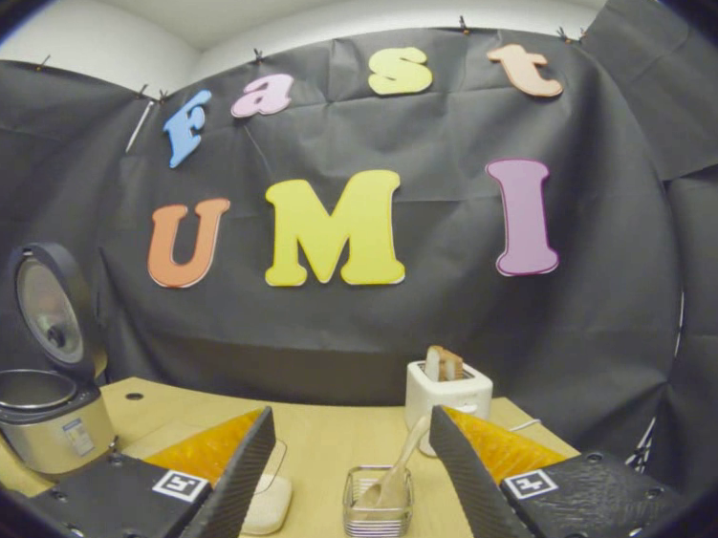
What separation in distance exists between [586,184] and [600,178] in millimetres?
56

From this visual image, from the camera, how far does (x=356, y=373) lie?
27.72 inches

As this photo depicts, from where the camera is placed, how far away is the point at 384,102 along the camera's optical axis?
795 millimetres

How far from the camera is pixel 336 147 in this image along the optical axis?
808 millimetres

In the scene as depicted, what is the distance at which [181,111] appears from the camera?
102.4 cm

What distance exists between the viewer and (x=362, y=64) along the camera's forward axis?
850 mm

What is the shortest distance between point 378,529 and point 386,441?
0.978ft

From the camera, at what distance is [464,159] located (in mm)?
700

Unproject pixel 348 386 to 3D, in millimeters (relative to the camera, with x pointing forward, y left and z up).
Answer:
(708, 23, -318)

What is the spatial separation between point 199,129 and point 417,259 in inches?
37.87

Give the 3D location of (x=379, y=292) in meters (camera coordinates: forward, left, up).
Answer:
(0.709, -0.046, -0.059)

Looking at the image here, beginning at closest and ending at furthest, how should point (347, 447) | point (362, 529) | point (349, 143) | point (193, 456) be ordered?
point (193, 456) < point (362, 529) < point (347, 447) < point (349, 143)

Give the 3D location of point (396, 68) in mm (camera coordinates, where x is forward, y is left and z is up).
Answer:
(807, -125, 730)

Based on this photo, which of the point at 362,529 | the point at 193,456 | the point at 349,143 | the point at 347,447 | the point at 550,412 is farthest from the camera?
the point at 349,143

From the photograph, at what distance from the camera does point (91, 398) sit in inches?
12.05

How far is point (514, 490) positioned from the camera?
5.7cm

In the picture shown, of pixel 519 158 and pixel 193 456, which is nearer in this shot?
pixel 193 456

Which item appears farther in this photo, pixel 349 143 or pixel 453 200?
pixel 349 143

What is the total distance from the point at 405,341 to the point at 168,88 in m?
1.75

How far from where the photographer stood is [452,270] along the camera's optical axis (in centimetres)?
66.8

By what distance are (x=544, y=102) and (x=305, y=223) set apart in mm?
773

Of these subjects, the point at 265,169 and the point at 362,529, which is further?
the point at 265,169

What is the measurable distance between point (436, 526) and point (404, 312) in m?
0.50
